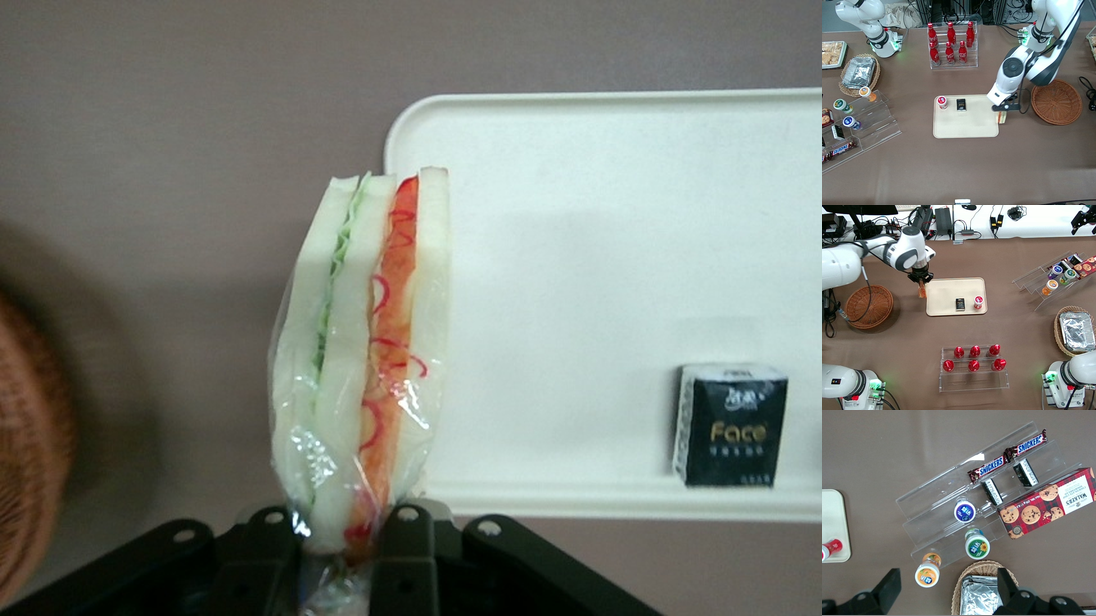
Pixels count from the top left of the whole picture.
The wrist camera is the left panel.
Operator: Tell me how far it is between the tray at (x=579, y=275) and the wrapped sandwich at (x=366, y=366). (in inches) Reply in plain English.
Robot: Somewhere around 8.6 inches.
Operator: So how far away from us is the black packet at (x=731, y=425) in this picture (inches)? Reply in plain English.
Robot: It's roughly 12.1 inches from the lens.
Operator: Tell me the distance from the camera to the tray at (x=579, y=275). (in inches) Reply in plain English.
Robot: 12.3 inches.
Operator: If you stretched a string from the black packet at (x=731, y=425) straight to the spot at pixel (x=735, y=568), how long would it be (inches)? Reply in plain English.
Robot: About 4.8 inches.
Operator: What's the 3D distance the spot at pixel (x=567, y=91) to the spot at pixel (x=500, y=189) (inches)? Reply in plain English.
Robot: approx 2.6 inches
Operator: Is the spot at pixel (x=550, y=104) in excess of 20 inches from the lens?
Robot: No
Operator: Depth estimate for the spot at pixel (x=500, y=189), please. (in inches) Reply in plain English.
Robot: 11.9 inches.
